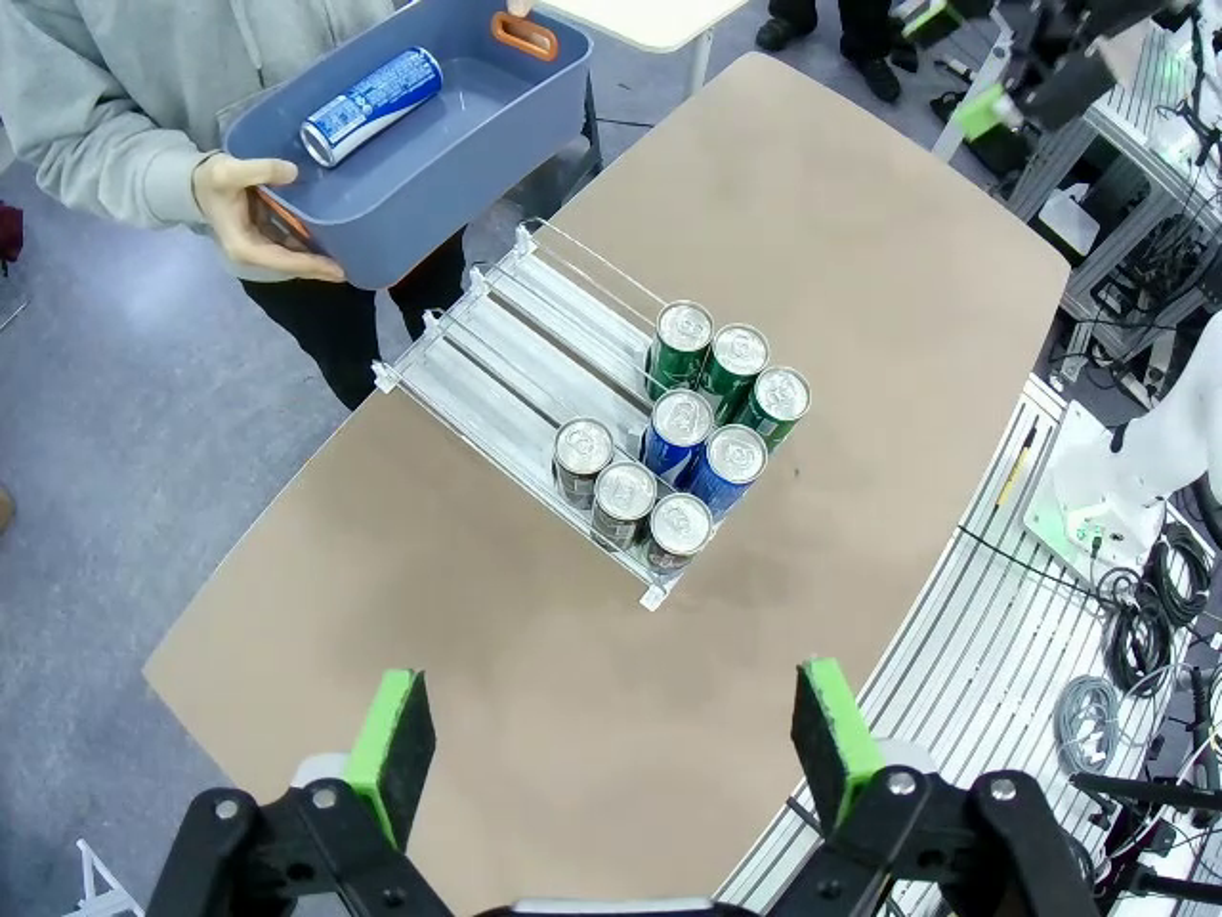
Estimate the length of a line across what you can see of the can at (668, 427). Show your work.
Real size ≈ 4.7 cm
Edges: (651, 416), (699, 448)
Size in pixels = sqrt((699 - 651)^2 + (448 - 416)^2) = 58 px
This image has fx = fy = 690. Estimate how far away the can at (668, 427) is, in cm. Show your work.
Depth = focal length * real size / size in pixels = 690 * 4.7 / 58 = 55.9 cm
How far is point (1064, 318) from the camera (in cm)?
179.5
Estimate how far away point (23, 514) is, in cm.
145.5
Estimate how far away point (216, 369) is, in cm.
164.0
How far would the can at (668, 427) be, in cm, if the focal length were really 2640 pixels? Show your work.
Depth = focal length * real size / size in pixels = 2640 * 4.7 / 58 = 213.9 cm
